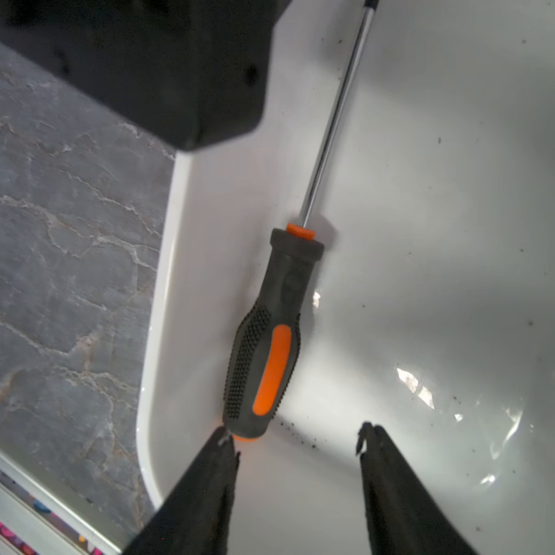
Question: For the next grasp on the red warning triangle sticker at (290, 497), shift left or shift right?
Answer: There isn't a red warning triangle sticker in this view.

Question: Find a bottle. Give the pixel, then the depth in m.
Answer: I don't see the bottle anywhere in the frame.

